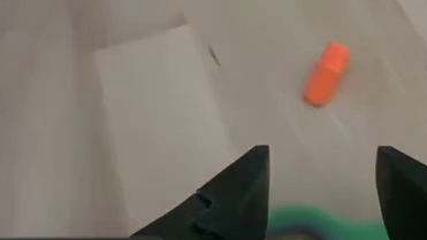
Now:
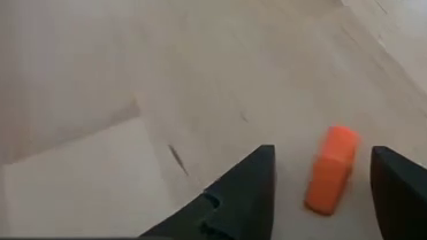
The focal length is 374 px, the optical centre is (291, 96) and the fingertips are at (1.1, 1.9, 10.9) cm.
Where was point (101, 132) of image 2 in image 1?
[160, 35]
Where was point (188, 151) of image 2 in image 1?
[221, 51]
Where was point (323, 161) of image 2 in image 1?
[321, 68]
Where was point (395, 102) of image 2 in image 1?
[386, 30]
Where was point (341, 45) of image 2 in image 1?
out of view
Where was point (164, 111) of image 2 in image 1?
[204, 22]
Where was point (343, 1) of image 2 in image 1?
out of view
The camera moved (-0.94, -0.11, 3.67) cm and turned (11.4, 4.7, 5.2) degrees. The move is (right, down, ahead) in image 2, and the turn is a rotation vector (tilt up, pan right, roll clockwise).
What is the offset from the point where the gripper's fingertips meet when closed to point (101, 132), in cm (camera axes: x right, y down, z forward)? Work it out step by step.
In image 1: (160, 35)
Lens distortion: small
With the camera's turn undone = (160, 35) rotated by (-11.4, -4.7, -5.2) degrees = (124, 123)
Shift in x = 124 - 101 = 23 px
Pixels from centre = 124 - 291 = -167 px
Depth = (focal length × move right - pixels from centre × move ahead) / shift = (374 × (-0.94) - (-167) × 3.67) / 23 = (-351.56 - (-612.89)) / 23 = 261.33 / 23 = 11.4 cm
Right of the camera = (x - centre x) × depth / focal length = (101 - 291) × 11.4 / 374 = -5.8 cm
Down from the camera = (y - centre y) × depth / focal length = (132 - 96) × 11.4 / 374 = 1.1 cm
Offset = (right, down, depth) - fingertips = (-5.8, 1.1, 11.4) - (1.1, 1.9, 10.9) = (-6.9, -0.8, 0.5) cm
If I closed now, would that point be between the fingertips? no
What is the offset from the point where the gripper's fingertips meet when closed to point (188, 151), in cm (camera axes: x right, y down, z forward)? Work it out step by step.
In image 1: (221, 51)
Lens distortion: small
With the camera's turn undone = (221, 51) rotated by (-11.4, -4.7, -5.2) degrees = (188, 134)
Shift in y = 134 - 151 = -17 px
Pixels from centre = 134 - 96 = 38 px
Depth = (focal length × move down - pixels from centre × move ahead) / shift = (374 × (-0.11) - 38 × 3.67) / (-17) = (-41.14 - 139.46) / (-17) = -180.6 / (-17) = 10.6 cm
Right of the camera = (x - centre x) × depth / focal length = (188 - 291) × 10.6 / 374 = -2.9 cm
Down from the camera = (y - centre y) × depth / focal length = (151 - 96) × 10.6 / 374 = 1.6 cm
Offset = (right, down, depth) - fingertips = (-2.9, 1.6, 10.6) - (1.1, 1.9, 10.9) = (-4.0, -0.3, -0.3) cm
If I closed now, would that point be between the fingertips? maybe
